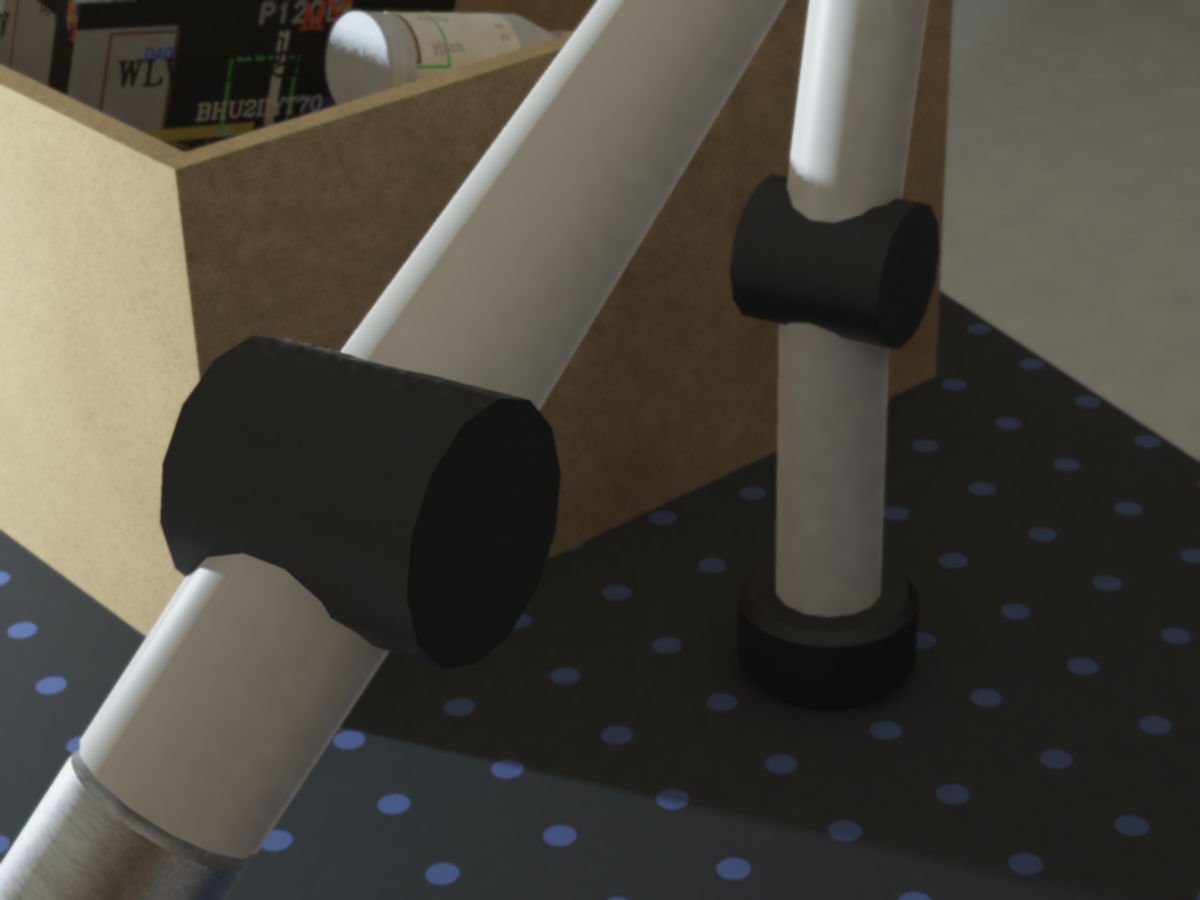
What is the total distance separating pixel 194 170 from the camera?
822mm

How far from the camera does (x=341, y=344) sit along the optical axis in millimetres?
893

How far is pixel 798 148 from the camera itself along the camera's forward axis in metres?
0.834

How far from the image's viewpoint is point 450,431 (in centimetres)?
43.3

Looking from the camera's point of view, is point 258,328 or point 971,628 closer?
point 258,328

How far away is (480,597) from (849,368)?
16.45 inches

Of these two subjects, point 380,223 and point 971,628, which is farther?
point 971,628

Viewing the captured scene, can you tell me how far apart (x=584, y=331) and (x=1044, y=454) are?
0.599 m

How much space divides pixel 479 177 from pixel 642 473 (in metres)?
0.516

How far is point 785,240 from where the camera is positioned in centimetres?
83.4

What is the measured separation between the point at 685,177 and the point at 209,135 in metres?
0.267

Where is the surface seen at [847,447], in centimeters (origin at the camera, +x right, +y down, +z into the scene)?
(8.9, -0.1, 86.7)

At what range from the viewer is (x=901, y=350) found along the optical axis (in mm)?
1125

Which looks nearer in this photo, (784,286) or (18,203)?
(784,286)

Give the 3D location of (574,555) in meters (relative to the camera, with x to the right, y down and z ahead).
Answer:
(-0.011, 0.045, 1.012)

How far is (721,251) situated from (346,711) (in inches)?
22.74

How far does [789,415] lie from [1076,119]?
109.21 inches

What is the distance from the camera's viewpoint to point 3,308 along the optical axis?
3.160 feet

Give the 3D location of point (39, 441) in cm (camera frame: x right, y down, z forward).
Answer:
(-22.9, -0.3, 98.1)

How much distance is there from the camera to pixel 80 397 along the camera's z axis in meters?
0.936

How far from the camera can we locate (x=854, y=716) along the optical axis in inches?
35.58
